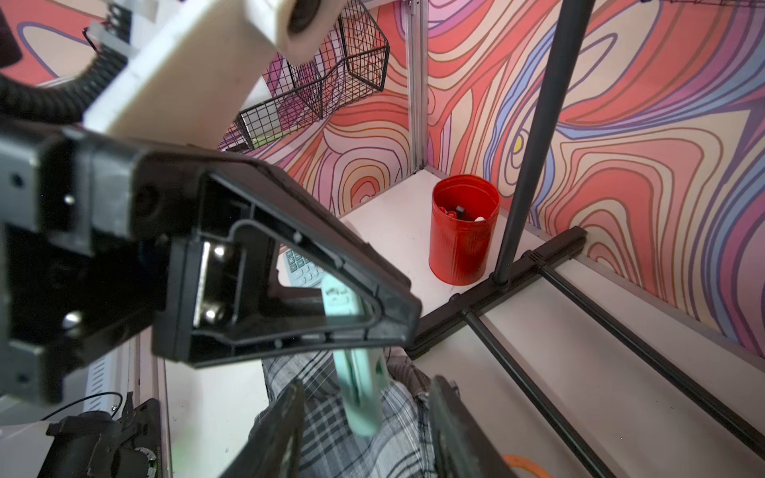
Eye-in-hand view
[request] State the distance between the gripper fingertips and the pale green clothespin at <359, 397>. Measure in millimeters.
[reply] around 8 mm
